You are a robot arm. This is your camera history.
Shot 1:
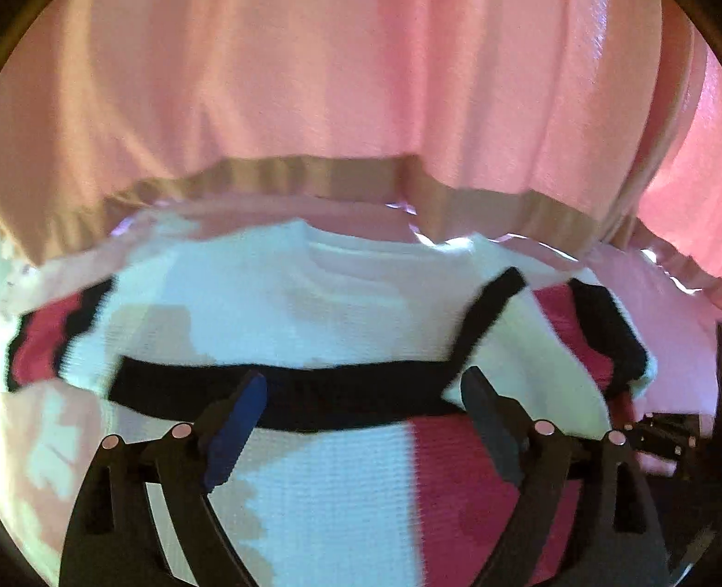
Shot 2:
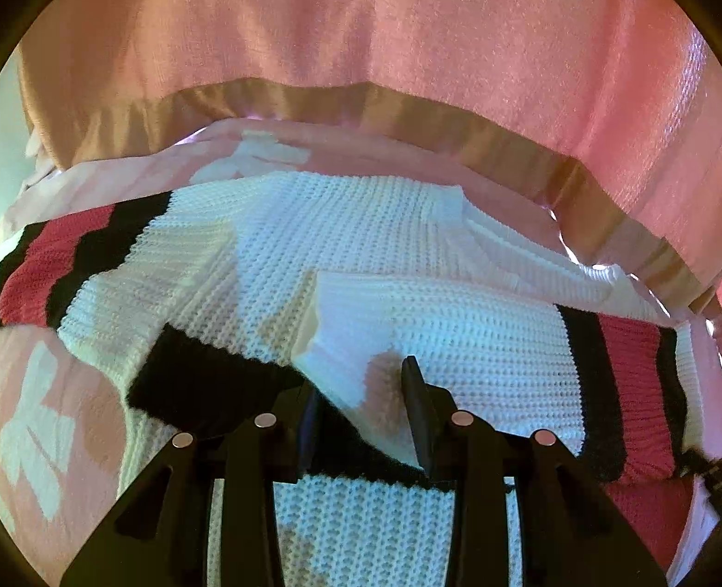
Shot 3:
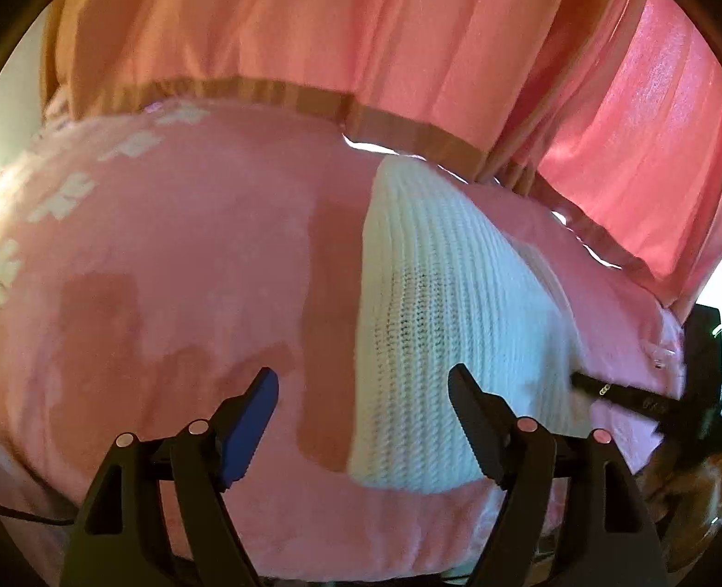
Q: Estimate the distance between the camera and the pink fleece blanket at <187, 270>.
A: About 213 millimetres.
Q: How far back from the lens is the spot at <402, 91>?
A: About 392 millimetres.
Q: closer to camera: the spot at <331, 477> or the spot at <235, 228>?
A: The spot at <331, 477>.
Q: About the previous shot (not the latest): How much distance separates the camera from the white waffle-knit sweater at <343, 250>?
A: About 165 millimetres.
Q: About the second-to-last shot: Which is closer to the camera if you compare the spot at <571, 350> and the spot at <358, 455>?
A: The spot at <358, 455>.
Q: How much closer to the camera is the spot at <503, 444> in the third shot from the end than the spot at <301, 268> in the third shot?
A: 179 millimetres.
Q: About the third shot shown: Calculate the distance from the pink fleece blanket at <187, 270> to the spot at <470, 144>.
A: About 521 millimetres.
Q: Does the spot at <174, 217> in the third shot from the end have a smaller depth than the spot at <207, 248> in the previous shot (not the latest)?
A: No.
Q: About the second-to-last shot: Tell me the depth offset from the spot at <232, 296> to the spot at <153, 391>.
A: About -37 millimetres.
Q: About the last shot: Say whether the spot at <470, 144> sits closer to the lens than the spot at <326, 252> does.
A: No.
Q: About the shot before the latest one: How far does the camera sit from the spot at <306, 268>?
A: About 154 millimetres.
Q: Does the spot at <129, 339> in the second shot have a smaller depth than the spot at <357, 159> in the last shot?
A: Yes.
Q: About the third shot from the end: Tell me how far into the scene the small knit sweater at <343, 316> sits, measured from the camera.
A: About 229 millimetres.
